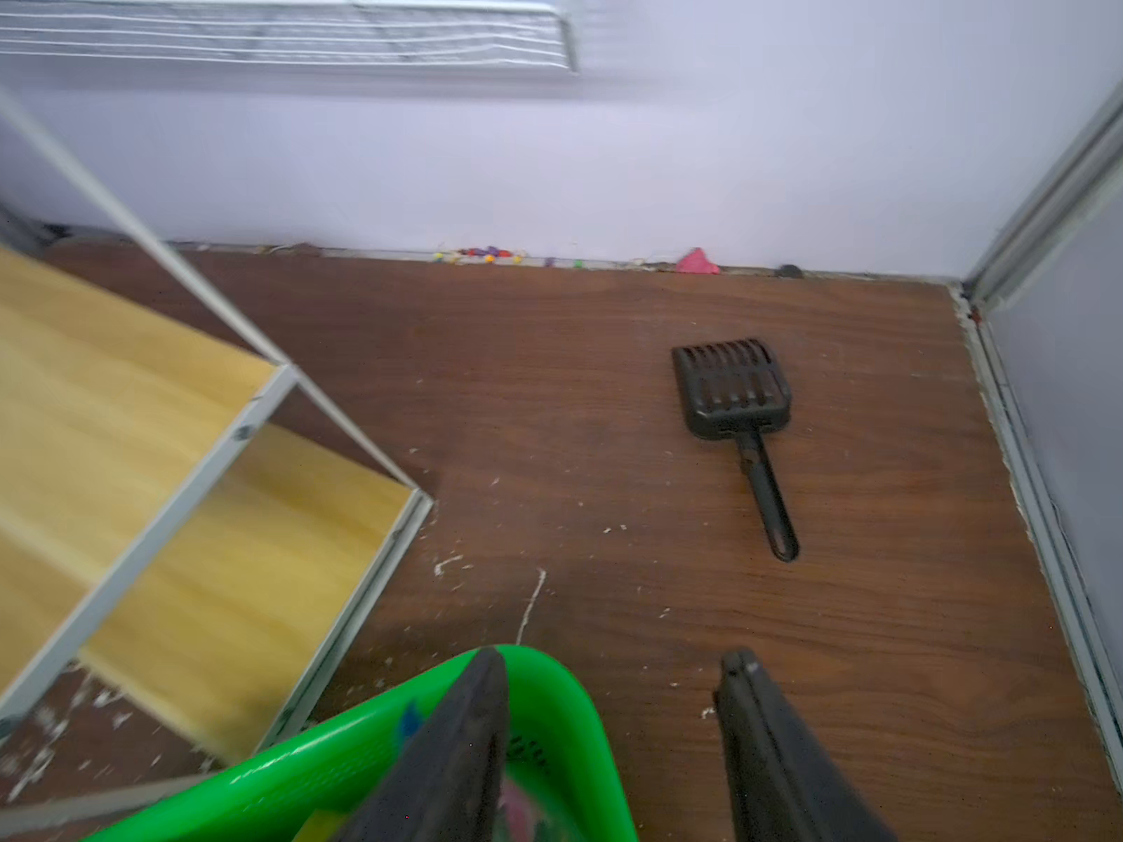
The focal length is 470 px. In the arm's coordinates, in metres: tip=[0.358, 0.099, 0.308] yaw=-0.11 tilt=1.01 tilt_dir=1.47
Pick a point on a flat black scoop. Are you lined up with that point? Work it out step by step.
Flat black scoop: pixel (733, 390)
Spot straight below the gripper: (616, 706)
Gap right in the picture ~ 0.109 m
Gap up in the picture ~ 0.238 m
Picture right, in the arm's axes = (cos(yaw), sin(yaw)) = (cos(-0.11), sin(-0.11)) = (0.994, -0.110)
Picture up, in the arm's axes = (-sin(yaw), cos(yaw)) = (0.110, 0.994)
Move = gap right * picture right + gap up * picture up = 0.109 * (0.994, -0.110) + 0.238 * (0.110, 0.994) = (0.135, 0.225) m
New position = tip + move = (0.358, 0.099) + (0.135, 0.225) = (0.493, 0.324) m
Length of the move = sqrt(0.135**2 + 0.225**2) = 0.262 m
Lined up (within 0.02 m)? 0.262 >= 0.02, so no
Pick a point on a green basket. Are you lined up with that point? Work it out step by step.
Green basket: pixel (369, 741)
Spot straight below the gripper: (616, 706)
Gap right in the picture ~ -0.146 m
Gap up in the picture ~ -0.018 m
Picture right, in the arm's axes = (cos(yaw), sin(yaw)) = (cos(-0.11), sin(-0.11)) = (0.994, -0.110)
Picture up, in the arm's axes = (-sin(yaw), cos(yaw)) = (0.110, 0.994)
Move = gap right * picture right + gap up * picture up = -0.146 * (0.994, -0.110) + (-0.018) * (0.110, 0.994) = (-0.147, -0.002) m
New position = tip + move = (0.358, 0.099) + (-0.147, -0.002) = (0.211, 0.097) m
Length of the move = sqrt((-0.147)**2 + (-0.002)**2) = 0.147 m
Lined up (within 0.02 m)? 0.147 >= 0.02, so no
